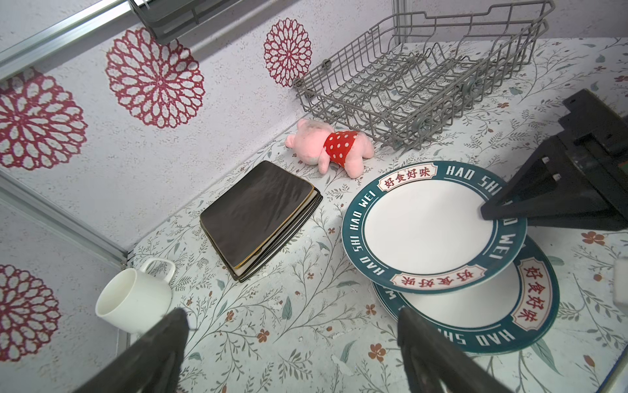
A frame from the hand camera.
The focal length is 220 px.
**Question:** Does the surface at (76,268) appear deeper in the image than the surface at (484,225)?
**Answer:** yes

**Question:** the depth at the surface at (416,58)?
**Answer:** about 0.689 m

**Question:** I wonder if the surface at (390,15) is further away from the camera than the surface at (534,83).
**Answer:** yes

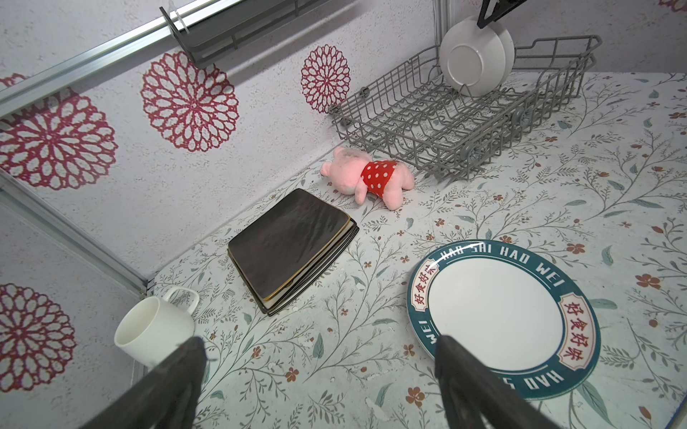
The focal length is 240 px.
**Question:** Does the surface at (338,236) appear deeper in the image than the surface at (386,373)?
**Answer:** yes

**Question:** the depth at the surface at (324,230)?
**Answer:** about 0.436 m

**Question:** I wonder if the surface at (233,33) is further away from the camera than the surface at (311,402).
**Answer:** yes

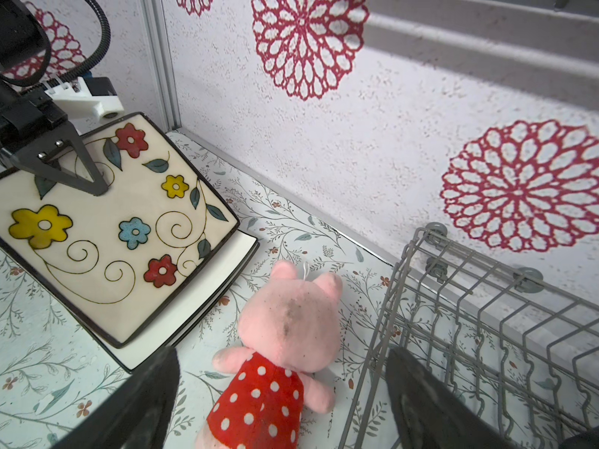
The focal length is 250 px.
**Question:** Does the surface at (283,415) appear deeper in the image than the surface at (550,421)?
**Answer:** no

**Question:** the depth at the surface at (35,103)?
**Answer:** about 0.234 m

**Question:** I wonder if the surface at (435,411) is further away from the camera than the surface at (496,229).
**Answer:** no

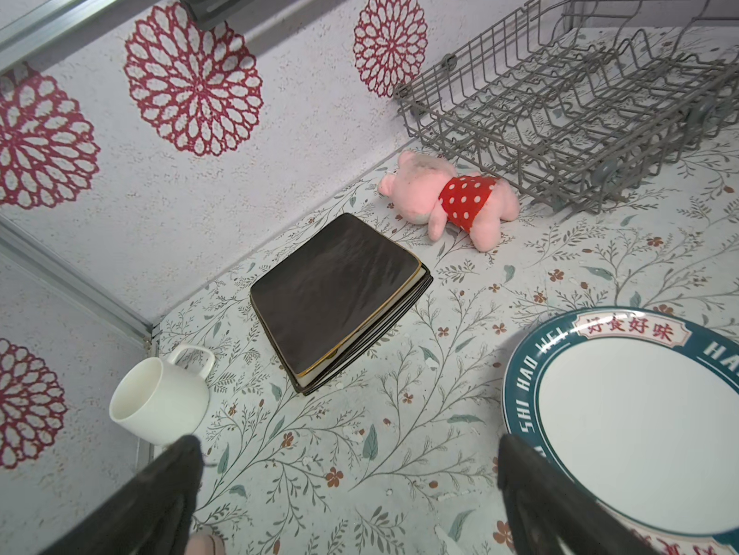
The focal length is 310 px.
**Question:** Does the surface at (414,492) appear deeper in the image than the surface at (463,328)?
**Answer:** no

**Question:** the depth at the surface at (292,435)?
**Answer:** about 0.372 m

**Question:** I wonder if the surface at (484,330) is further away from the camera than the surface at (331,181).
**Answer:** no

